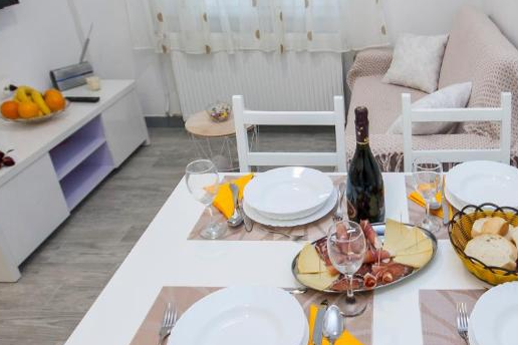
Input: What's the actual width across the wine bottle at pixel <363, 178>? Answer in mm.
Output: 79 mm
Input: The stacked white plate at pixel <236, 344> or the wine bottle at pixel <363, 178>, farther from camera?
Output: The wine bottle
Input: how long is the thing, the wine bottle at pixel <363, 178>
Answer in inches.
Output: 10.2 in
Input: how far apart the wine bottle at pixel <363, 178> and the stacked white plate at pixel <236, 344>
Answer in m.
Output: 0.488 m
